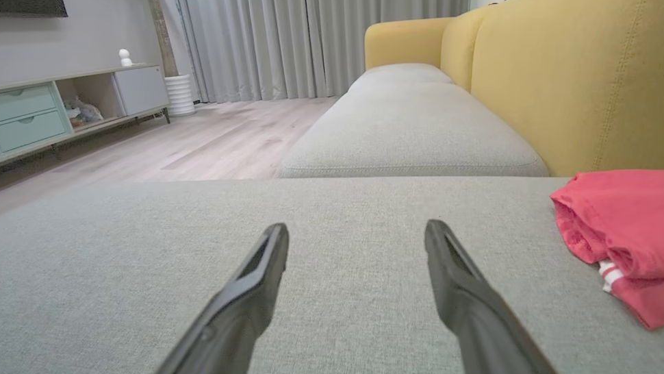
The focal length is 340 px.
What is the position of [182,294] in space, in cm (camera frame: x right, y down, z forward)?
(-12.0, 8.6, 27.3)

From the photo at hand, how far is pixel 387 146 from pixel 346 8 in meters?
3.235

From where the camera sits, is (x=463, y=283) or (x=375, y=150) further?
(x=375, y=150)

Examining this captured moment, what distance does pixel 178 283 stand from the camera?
285 millimetres

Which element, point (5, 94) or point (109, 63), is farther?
point (109, 63)

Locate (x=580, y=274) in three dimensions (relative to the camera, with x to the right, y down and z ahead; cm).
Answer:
(19.3, 6.8, 24.5)

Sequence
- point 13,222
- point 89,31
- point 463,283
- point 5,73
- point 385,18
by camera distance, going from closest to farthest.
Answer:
point 463,283 < point 13,222 < point 5,73 < point 89,31 < point 385,18

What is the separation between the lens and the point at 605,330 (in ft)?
0.651

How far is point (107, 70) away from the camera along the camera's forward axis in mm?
2446

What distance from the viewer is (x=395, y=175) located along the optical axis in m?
0.647

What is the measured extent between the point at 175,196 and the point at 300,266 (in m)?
0.267

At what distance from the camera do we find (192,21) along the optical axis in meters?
3.780

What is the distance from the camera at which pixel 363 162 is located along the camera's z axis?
0.663 m

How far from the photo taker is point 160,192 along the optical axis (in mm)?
498

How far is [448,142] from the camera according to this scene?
68.4 centimetres

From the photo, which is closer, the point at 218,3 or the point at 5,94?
the point at 5,94

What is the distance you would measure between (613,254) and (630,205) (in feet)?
0.182

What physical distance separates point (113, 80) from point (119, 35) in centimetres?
70.4

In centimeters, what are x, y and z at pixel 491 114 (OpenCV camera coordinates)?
(43.8, -20.1, 91.5)

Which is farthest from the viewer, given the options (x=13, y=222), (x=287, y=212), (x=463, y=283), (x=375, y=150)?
(x=375, y=150)

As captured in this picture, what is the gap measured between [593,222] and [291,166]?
53.8 cm

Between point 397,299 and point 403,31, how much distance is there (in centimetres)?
278.2

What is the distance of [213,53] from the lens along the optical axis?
386.8cm
